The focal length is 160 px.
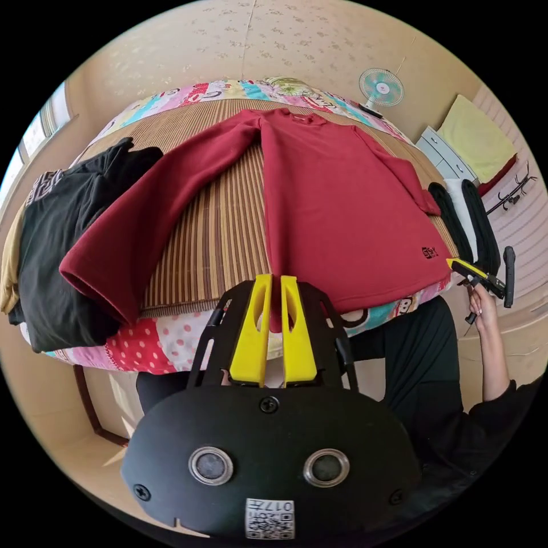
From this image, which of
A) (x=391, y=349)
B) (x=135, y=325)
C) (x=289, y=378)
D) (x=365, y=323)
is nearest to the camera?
(x=289, y=378)

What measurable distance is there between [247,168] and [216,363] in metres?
0.30

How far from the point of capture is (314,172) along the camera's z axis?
9.15 inches

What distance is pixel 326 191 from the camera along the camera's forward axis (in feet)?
0.73

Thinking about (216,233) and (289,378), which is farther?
(216,233)

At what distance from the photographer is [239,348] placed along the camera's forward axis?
71 mm

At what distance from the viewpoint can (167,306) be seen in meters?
0.17

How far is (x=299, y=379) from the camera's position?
60mm

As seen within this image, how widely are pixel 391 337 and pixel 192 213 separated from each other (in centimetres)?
54.5

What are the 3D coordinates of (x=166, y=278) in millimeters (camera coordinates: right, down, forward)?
(-138, 1, 177)

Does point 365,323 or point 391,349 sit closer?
point 365,323

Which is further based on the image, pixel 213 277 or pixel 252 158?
pixel 252 158

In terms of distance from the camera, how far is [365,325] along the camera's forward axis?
0.20 metres

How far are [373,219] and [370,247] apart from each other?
2.09 inches

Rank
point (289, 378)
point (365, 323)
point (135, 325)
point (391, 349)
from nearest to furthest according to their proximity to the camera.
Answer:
point (289, 378)
point (135, 325)
point (365, 323)
point (391, 349)

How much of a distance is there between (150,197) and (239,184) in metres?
0.14

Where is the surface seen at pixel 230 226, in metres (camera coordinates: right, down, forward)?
(-0.063, -0.072, 0.214)

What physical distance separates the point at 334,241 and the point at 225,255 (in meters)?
0.14

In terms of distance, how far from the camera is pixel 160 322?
16.3 cm

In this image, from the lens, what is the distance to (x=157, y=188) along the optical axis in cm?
18.0

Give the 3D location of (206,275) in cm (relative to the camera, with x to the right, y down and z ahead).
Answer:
(-8.5, -0.3, 18.8)

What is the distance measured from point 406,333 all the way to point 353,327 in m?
0.30

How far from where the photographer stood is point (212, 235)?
0.20 meters
